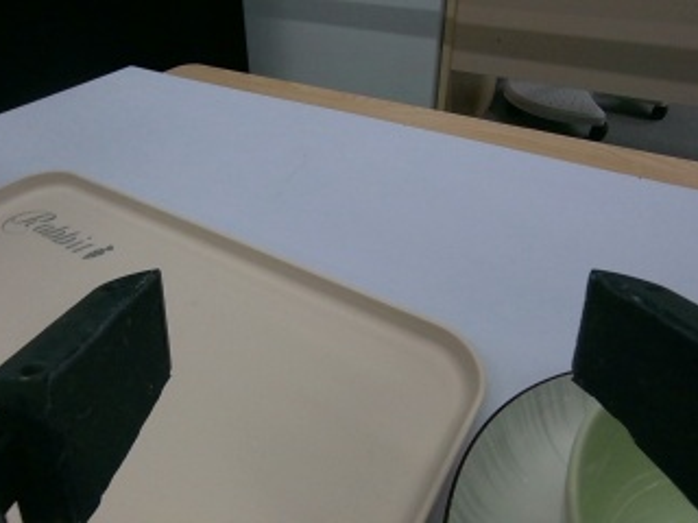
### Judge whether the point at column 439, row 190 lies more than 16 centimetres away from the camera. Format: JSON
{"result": true}

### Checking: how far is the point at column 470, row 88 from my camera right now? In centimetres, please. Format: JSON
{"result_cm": 160.9}

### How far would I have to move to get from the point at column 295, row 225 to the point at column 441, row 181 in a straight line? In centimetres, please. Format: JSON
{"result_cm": 12.1}

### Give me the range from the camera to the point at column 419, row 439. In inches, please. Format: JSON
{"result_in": 7.8}

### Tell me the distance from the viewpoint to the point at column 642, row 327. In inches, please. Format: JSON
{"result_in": 3.2}

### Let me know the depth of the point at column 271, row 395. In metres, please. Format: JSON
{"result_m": 0.215}

